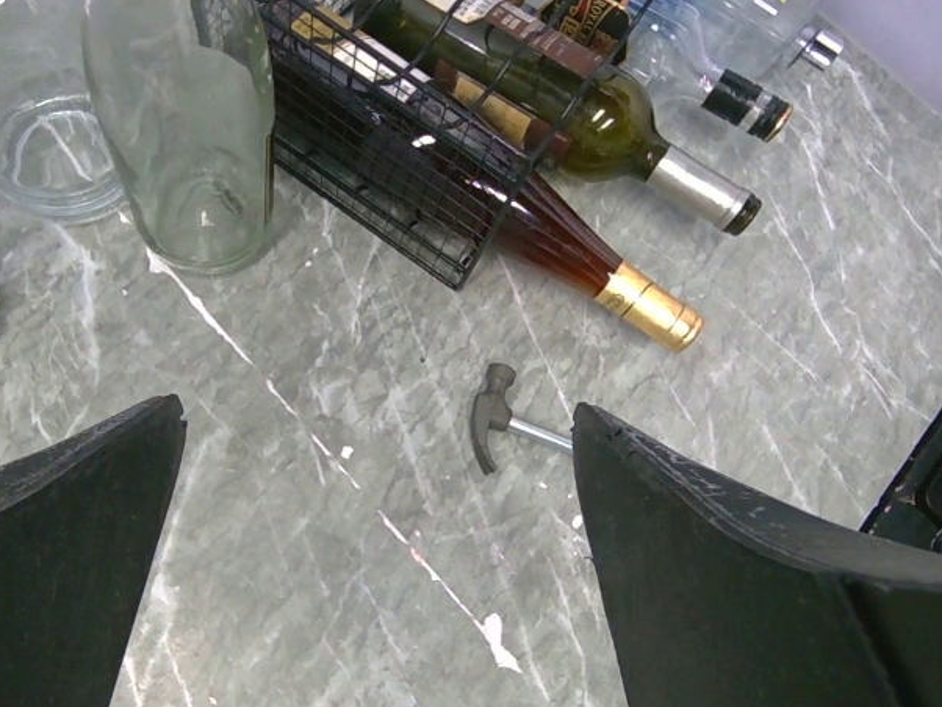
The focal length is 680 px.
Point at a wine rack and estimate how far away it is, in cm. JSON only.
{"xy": [440, 232], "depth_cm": 44.7}
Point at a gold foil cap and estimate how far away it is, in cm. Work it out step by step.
Location: (637, 301)
Edge pixels: (609, 280), (693, 340)
Apparent size = sqrt((693 - 609)^2 + (340 - 280)^2) = 103 px
Real size ≈ 6.2 cm
Depth = focal length * real size / apparent size = 680 * 6.2 / 103 = 40.9 cm
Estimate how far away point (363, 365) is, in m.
0.41
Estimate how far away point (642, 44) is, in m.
0.53
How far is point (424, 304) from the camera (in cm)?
43.3
